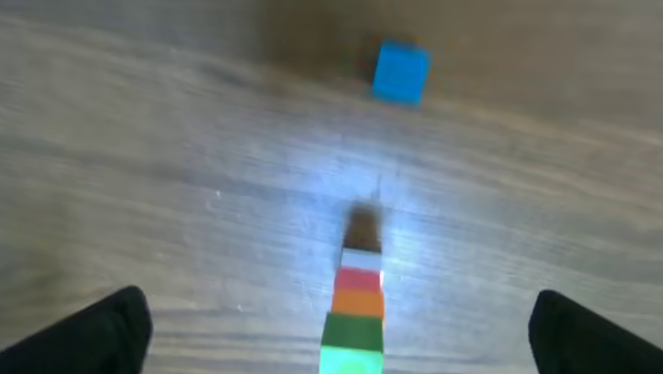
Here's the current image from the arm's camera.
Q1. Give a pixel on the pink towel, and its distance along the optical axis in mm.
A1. This image doesn't seem to have a pink towel in it.

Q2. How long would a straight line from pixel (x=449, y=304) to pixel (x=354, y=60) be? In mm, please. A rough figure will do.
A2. About 168 millimeters.

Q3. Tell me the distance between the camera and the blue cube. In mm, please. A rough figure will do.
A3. Depth: 211 millimeters.

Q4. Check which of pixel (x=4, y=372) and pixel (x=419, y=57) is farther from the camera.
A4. Pixel (x=419, y=57) is further away.

